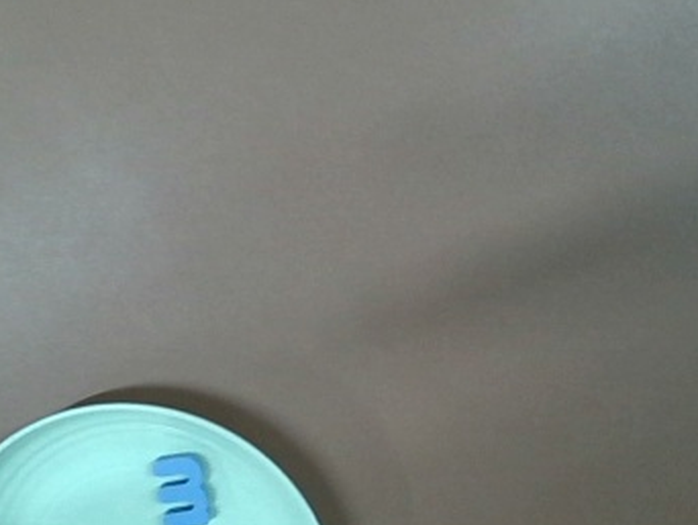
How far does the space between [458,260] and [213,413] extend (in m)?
0.142

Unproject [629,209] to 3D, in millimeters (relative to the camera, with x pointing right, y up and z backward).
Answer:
(131, 24, -384)

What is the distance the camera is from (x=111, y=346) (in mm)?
384

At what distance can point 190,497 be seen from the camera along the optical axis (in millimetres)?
382

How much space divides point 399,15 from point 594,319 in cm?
17.1

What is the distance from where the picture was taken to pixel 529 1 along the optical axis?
37.2cm

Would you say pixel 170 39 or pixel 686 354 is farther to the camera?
pixel 686 354

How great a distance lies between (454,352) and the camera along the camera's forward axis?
15.31 inches

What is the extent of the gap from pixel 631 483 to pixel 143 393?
0.807ft

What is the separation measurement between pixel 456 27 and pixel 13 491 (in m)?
0.313

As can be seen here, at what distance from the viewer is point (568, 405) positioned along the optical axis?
393mm

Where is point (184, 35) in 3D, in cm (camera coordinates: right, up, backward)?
(-7.7, 10.6, -36.9)

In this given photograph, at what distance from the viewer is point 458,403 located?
392 millimetres

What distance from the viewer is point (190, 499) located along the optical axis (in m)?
0.382

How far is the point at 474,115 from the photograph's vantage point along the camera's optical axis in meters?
0.377

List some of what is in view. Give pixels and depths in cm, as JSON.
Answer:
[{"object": "blue lowercase letter", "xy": [188, 491], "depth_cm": 38.2}, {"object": "green plate", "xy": [9, 511], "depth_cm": 38.5}]
